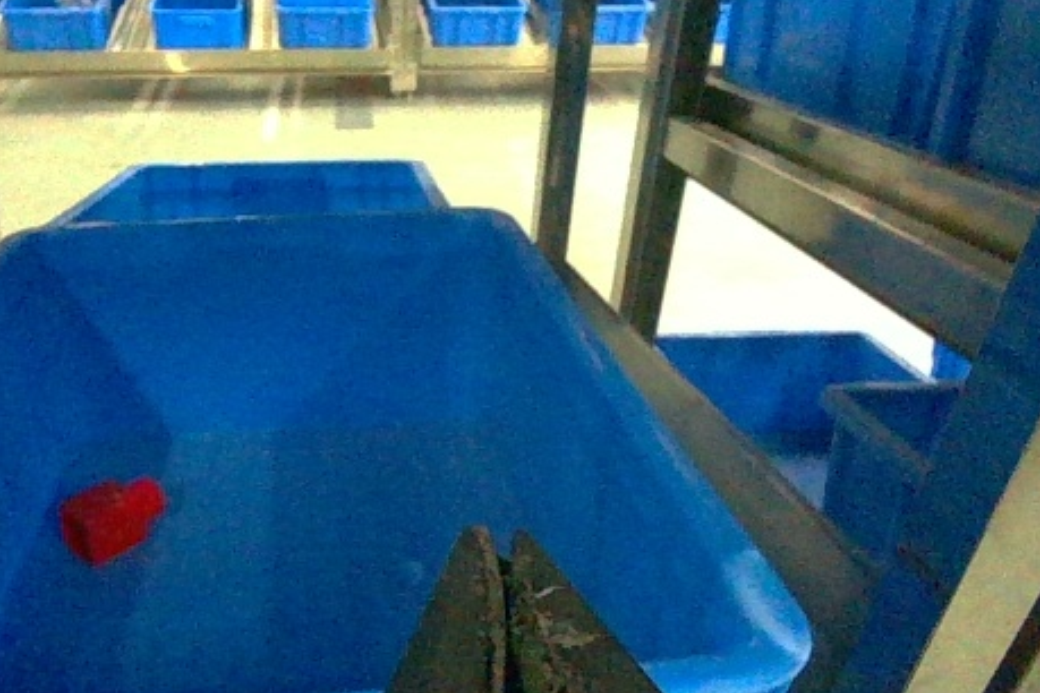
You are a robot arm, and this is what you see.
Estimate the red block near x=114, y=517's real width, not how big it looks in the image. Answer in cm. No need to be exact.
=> Around 4 cm.
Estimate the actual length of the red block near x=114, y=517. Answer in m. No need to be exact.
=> Around 0.06 m.
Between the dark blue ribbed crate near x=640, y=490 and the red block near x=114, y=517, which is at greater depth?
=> The red block.
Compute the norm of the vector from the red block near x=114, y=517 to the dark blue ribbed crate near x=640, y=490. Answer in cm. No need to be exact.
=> Around 32 cm.
